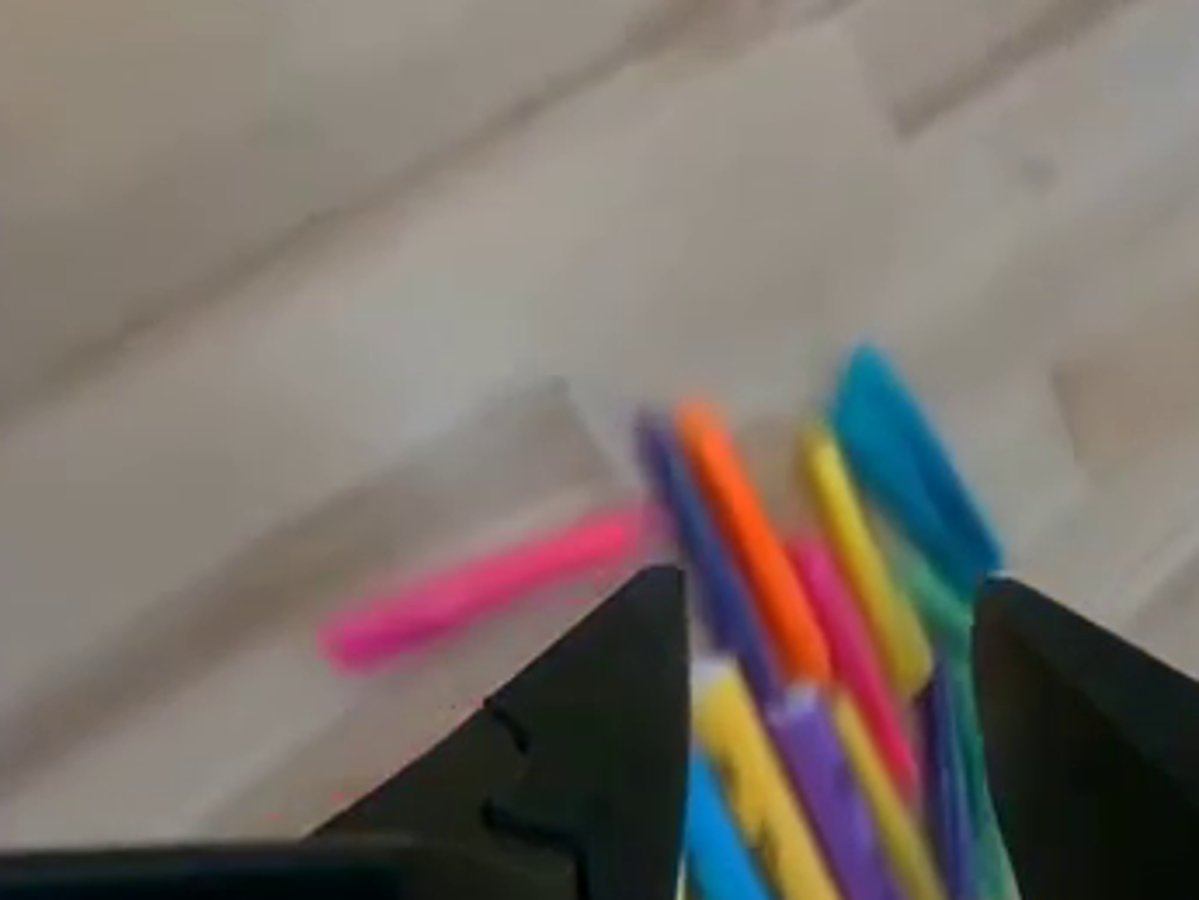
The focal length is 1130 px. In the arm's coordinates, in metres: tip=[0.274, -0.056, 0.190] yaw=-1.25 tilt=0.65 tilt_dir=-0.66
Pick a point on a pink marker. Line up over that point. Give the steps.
Pink marker: pixel (429, 609)
Where the gripper would land: (375, 508)
Gap right in the image: about 0.011 m
Gap up in the image: about -0.024 m
Image right, in the arm's axes = (cos(yaw), sin(yaw)) = (cos(-1.25), sin(-1.25)) = (0.315, -0.949)
Image up, in the arm's axes = (-sin(yaw), cos(yaw)) = (0.949, 0.315)
Move = gap right * image right + gap up * image up = 0.011 * (0.315, -0.949) + (-0.024) * (0.949, 0.315) = (-0.019, -0.018) m
Goal = tip + move = (0.274, -0.056) + (-0.019, -0.018) = (0.255, -0.074) m
Length of the move = sqrt((-0.019)^2 + (-0.018)^2) = 0.026 m
Lined up to begin with (within 0.02 m)? 0.026 >= 0.02, so no
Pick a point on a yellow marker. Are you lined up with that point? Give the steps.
Yellow marker: pixel (908, 658)
Where the gripper would land: (375, 508)
Gap right in the image: about 0.147 m
Gap up in the image: about -0.049 m
Image right, in the arm's axes = (cos(yaw), sin(yaw)) = (cos(-1.25), sin(-1.25)) = (0.315, -0.949)
Image up, in the arm's axes = (-sin(yaw), cos(yaw)) = (0.949, 0.315)
Move = gap right * image right + gap up * image up = 0.147 * (0.315, -0.949) + (-0.049) * (0.949, 0.315) = (0.000, -0.155) m
Goal = tip + move = (0.274, -0.056) + (0.000, -0.155) = (0.274, -0.211) m
Length of the move = sqrt(0.000^2 + (-0.155)^2) = 0.155 m
Lined up (within 0.02 m)? 0.155 >= 0.02, so no
